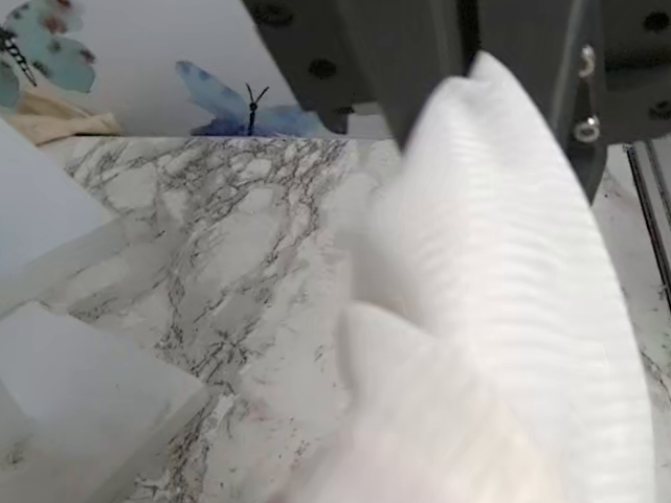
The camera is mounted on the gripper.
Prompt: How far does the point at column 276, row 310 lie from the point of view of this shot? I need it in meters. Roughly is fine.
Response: 0.55 meters

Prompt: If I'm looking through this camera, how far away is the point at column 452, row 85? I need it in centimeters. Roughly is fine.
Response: 10 centimeters

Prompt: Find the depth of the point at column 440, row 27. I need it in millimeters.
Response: 129 millimeters

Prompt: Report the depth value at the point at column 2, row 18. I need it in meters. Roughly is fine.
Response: 0.73 meters

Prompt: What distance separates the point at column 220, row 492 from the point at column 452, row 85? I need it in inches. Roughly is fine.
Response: 15 inches

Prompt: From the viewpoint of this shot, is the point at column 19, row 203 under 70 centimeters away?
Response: Yep

